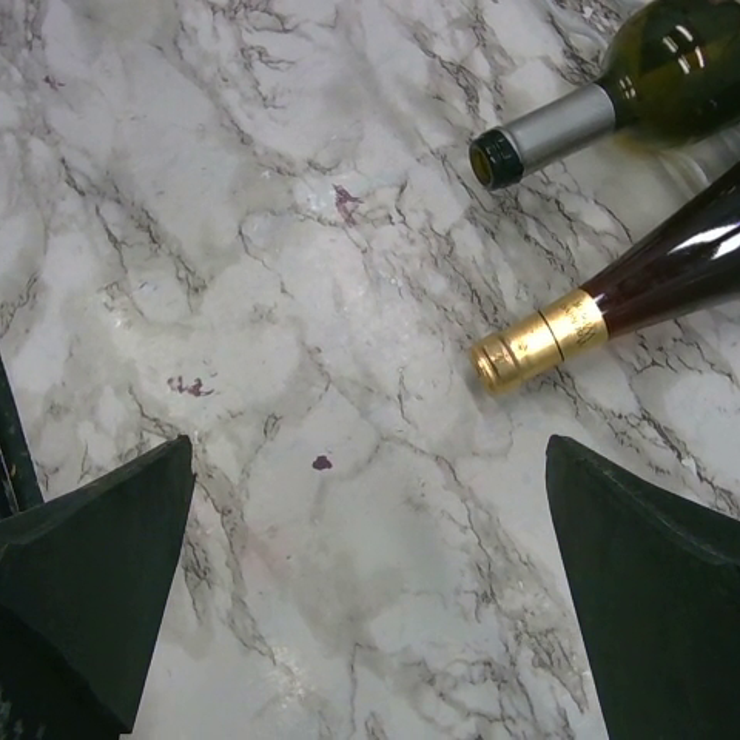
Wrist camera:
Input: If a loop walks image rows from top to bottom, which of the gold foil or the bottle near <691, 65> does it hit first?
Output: the bottle
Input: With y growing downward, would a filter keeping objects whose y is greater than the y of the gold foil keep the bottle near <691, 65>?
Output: no
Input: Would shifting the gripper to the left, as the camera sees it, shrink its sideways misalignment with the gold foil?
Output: no
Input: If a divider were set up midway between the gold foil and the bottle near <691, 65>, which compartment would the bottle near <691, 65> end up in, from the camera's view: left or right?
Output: right
